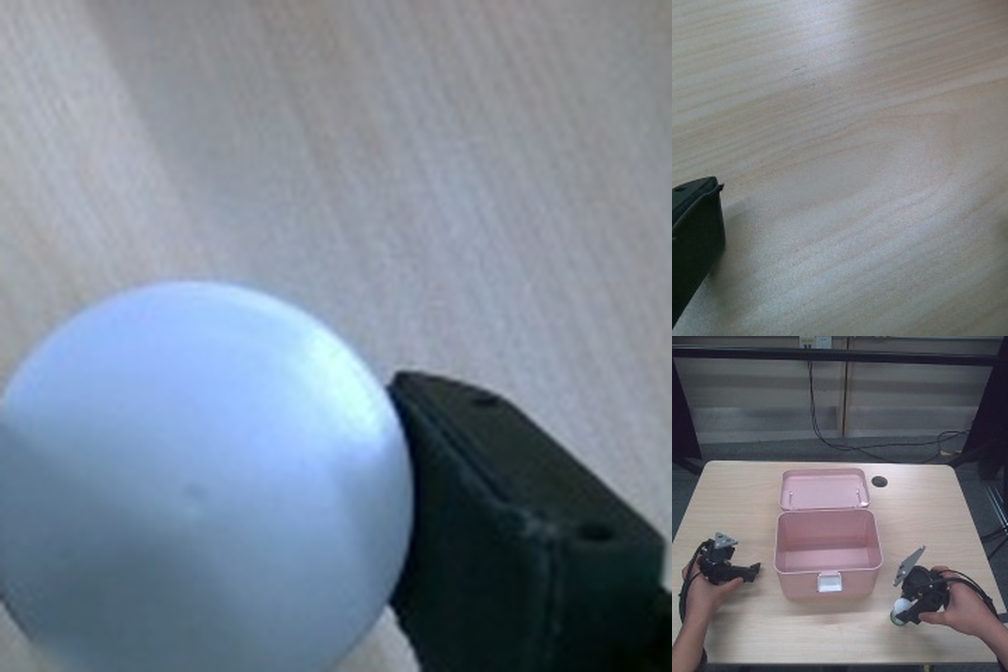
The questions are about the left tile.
(1) Depth-wise, the pale white ball at (195, 505) or the surface at (655, 505): which comes first?
Options: the surface at (655, 505) | the pale white ball at (195, 505)
Solution: the pale white ball at (195, 505)
(2) From the camera, how far is the surface at (585, 181)?
Options: 31 centimetres | 16 centimetres
Solution: 16 centimetres
(3) From the surface at (86, 128), how far is the pale white ball at (195, 505)?
Options: 4 centimetres | 8 centimetres | 2 centimetres | 16 centimetres
Solution: 8 centimetres
(4) What's the distance between the surface at (660, 58) and the surface at (655, 505)?
Options: 3 centimetres | 4 centimetres | 6 centimetres
Solution: 6 centimetres
(5) Measured from the camera, is the surface at (561, 142) farther than the surface at (533, 529)?
Options: Yes | No
Solution: Yes
(6) Could you tell me how far apart the surface at (533, 529) and the surface at (585, 181) really are?
Options: 82 centimetres | 40 centimetres | 19 centimetres | 9 centimetres
Solution: 9 centimetres
